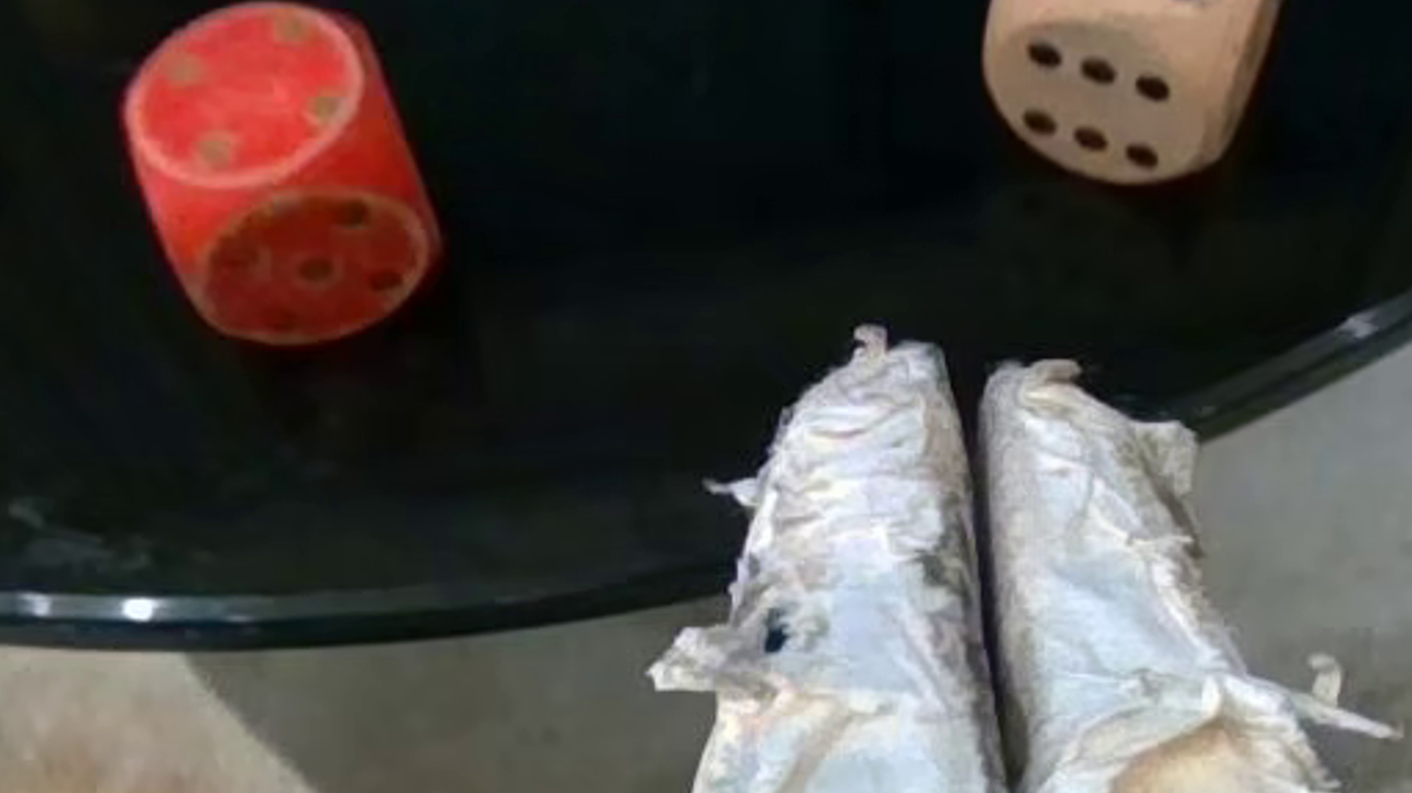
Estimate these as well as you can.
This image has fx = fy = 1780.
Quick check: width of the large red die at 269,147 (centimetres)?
Something like 4.9 cm.

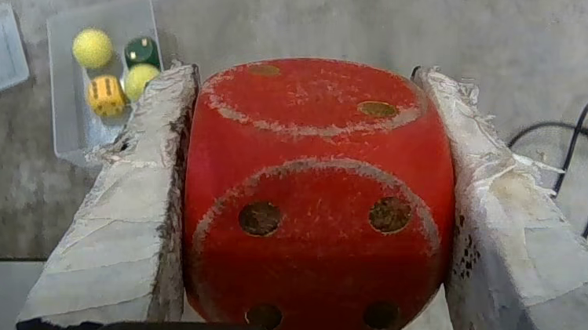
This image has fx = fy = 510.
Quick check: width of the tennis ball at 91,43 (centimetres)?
Something like 6.7 cm.

